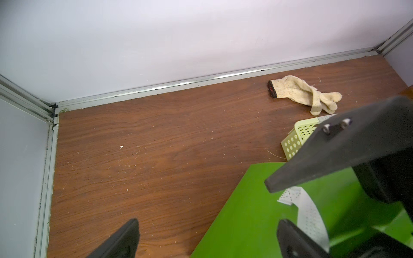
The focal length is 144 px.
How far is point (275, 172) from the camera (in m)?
0.105
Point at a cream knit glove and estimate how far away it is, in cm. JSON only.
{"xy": [306, 94], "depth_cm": 45.1}
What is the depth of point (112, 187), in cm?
34.5
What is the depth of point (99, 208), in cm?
32.9
